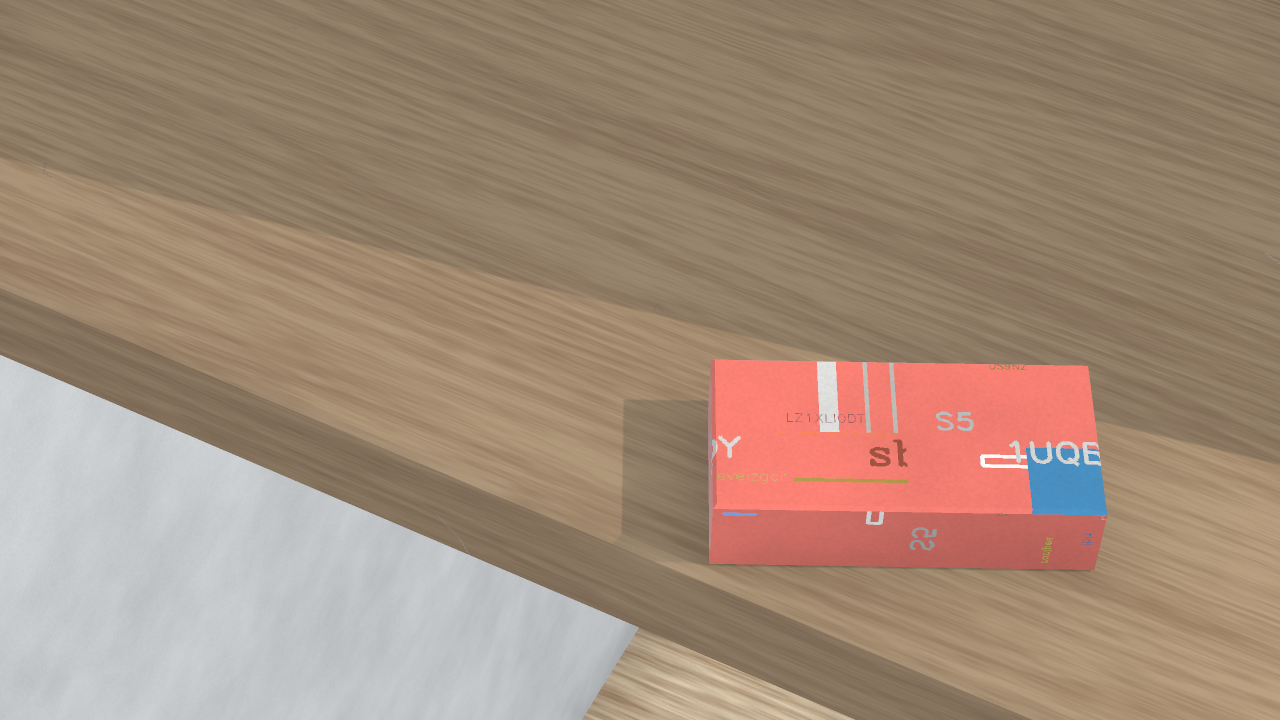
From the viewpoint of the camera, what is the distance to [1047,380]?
1.908ft

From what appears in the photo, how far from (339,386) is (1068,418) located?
0.158 m

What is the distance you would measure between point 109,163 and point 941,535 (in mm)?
220

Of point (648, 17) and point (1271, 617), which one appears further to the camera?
point (648, 17)

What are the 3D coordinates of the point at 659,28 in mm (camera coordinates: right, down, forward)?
(5, -82, 680)

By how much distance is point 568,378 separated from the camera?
1.989 feet

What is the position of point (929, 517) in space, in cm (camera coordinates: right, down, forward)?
(5.9, 3.2, 56.0)

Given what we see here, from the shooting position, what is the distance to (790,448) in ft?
1.864

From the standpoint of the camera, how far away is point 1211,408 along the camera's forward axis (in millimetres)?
604

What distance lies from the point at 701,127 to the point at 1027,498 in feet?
0.471

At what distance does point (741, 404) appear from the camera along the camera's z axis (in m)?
0.576

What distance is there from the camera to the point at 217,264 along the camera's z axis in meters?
0.626

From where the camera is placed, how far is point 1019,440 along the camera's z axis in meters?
0.571

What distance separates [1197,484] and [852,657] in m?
0.086

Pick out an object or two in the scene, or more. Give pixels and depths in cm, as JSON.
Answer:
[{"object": "box", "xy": [903, 465], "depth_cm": 56.6}]

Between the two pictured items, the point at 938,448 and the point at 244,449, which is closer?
the point at 938,448

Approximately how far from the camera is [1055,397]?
57.8cm

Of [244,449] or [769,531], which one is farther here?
[244,449]
